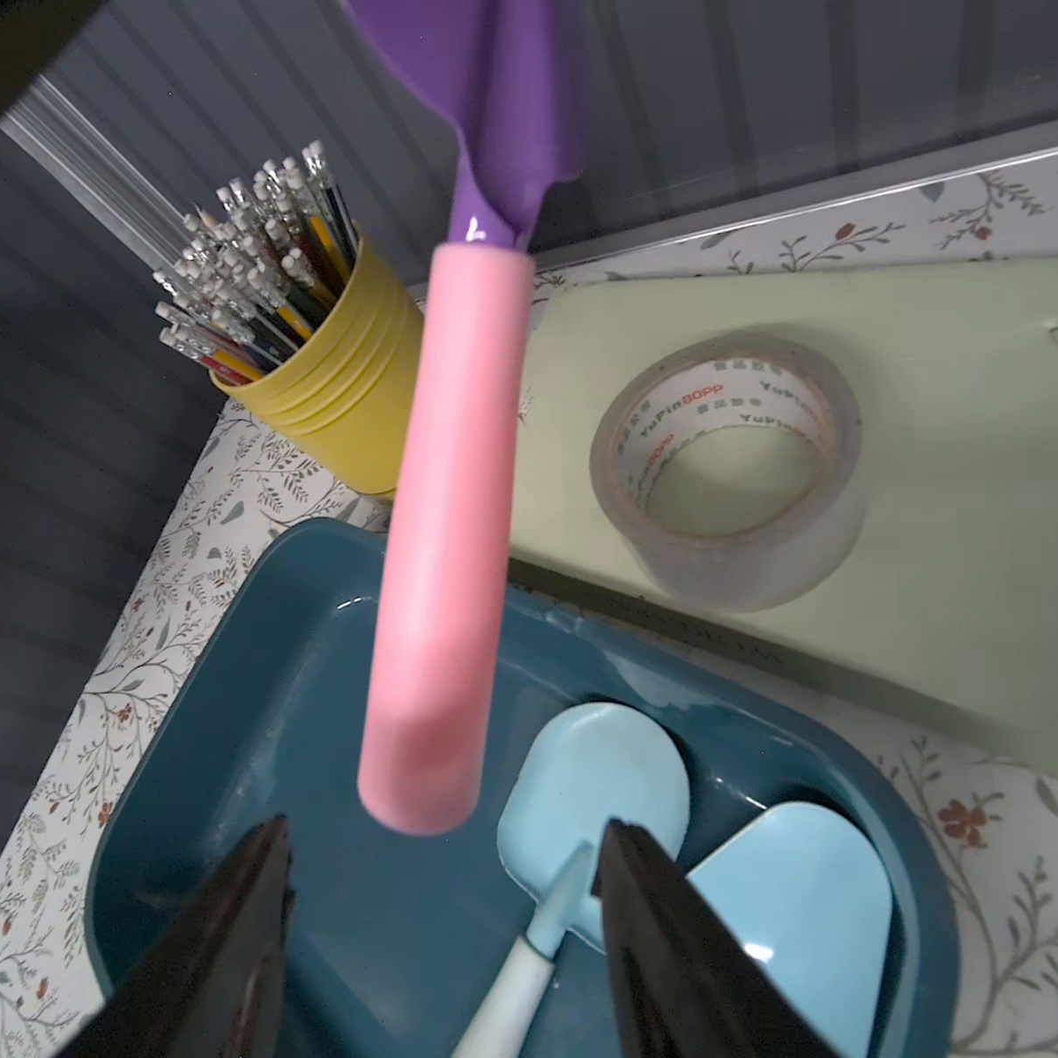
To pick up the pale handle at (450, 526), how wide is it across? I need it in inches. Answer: 0.8 inches
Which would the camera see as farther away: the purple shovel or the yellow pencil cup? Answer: The yellow pencil cup
